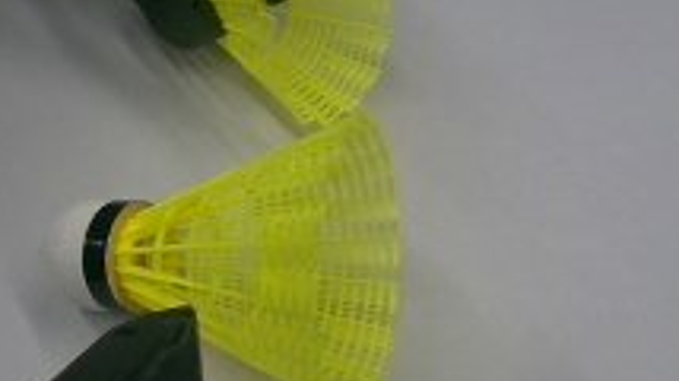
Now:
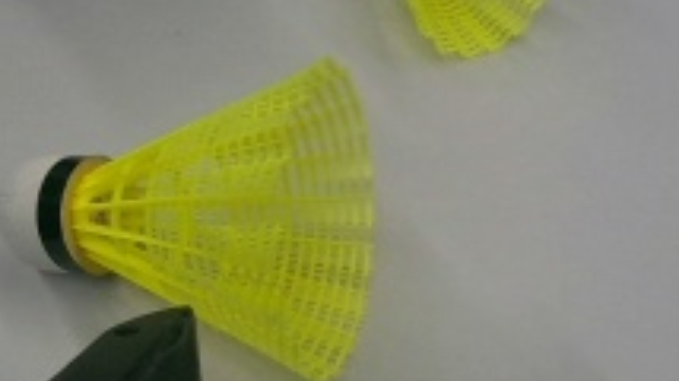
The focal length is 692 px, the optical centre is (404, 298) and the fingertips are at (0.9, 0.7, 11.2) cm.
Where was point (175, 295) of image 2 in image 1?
[213, 335]
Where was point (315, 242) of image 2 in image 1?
[344, 281]
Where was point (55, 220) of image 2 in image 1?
[99, 262]
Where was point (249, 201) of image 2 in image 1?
[282, 245]
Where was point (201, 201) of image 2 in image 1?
[239, 246]
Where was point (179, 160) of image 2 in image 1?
[219, 207]
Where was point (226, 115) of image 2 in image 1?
[264, 165]
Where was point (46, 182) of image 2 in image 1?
[91, 226]
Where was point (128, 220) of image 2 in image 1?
[169, 263]
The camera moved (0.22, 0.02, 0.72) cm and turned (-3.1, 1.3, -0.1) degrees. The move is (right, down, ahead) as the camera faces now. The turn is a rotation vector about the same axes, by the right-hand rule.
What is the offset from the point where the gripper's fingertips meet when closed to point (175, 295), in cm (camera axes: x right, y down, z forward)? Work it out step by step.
In image 1: (213, 335)
Lens distortion: small
Corrected for the turn = (213, 335) rotated by (3.1, -1.3, 0.1) degrees = (196, 297)
Disparity in x = 196 - 175 = 21 px
Pixels from centre = 196 - 404 = -208 px
Depth = (focal length × move right - pixels from centre × move ahead) / disparity = (692 × 0.22 - (-208) × 0.72) / 21 = (152.24 - (-149.76)) / 21 = 302 / 21 = 14.4 cm
Right of the camera = (x - centre x) × depth / focal length = (175 - 404) × 14.4 / 692 = -4.8 cm
Down from the camera = (y - centre y) × depth / focal length = (295 - 298) × 14.4 / 692 = -0.1 cm
Offset = (right, down, depth) - fingertips = (-4.8, -0.1, 14.4) - (0.9, 0.7, 11.2) = (-5.7, -0.8, 3.2) cm
Between the fingers? no
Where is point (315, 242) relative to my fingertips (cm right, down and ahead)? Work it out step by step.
In image 1: (344, 281)
Lens distortion: small
Corrected for the turn = (344, 281) rotated by (3.1, -1.3, 0.1) degrees = (328, 243)
Disparity in x = 328 - 315 = 13 px
Pixels from centre = 328 - 404 = -76 px
Depth = (focal length × move right - pixels from centre × move ahead) / disparity = (692 × 0.22 - (-76) × 0.72) / 13 = (152.24 - (-54.72)) / 13 = 206.96 / 13 = 15.9 cm
Right of the camera = (x - centre x) × depth / focal length = (315 - 404) × 15.9 / 692 = -2.0 cm
Down from the camera = (y - centre y) × depth / focal length = (242 - 298) × 15.9 / 692 = -1.3 cm
Offset = (right, down, depth) - fingertips = (-2.0, -1.3, 15.9) - (0.9, 0.7, 11.2) = (-2.9, -2.0, 4.7) cm
Between the fingers? no
